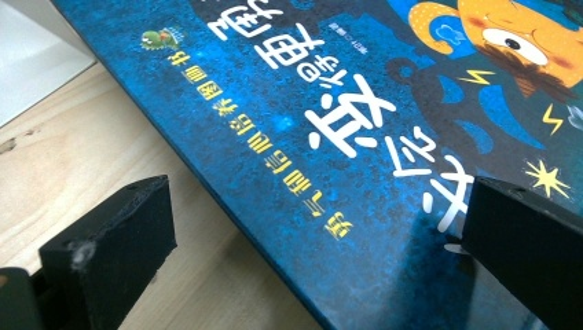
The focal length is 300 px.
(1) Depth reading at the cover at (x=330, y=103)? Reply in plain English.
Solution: About 11.2 centimetres from the camera.
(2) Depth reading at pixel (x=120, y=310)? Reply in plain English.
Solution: About 6.2 centimetres from the camera.
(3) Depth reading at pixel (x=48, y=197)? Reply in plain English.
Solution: About 11.9 centimetres from the camera.
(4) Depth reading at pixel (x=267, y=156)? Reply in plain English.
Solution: About 9.6 centimetres from the camera.
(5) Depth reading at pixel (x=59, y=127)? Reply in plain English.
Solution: About 13.3 centimetres from the camera.
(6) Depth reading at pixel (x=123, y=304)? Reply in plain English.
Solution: About 6.3 centimetres from the camera.
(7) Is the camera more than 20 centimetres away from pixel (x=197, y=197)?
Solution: No.
